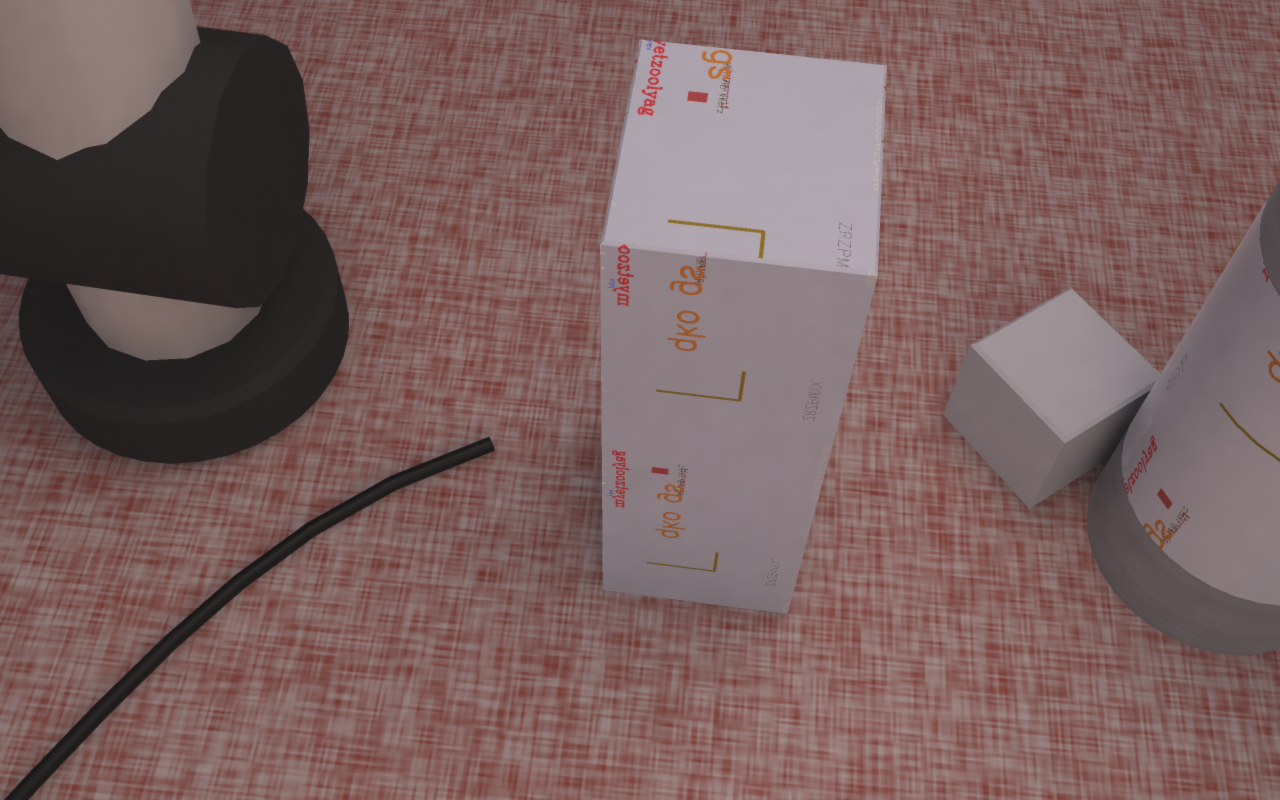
Camera-to-box at (731, 313) range, in cm? A rough figure will do. Answer in a sentence.
The photo places the box at (731, 313) at a depth of 33 centimetres.
Are the camera and the spot at pixel (1243, 538) less than 17 centimetres apart? Reply YES or NO.
NO
Depth of the cube at (1049, 395) from the viewer, in cm? A rough figure will do. Answer in a sentence.
The depth of the cube at (1049, 395) is 46 centimetres.
What's the distance between the spot at pixel (294, 220) and the cube at (1049, 395), in cm? A rough figure will do. Answer in a sentence.
As the crow flies, the spot at pixel (294, 220) to the cube at (1049, 395) is 27 centimetres.
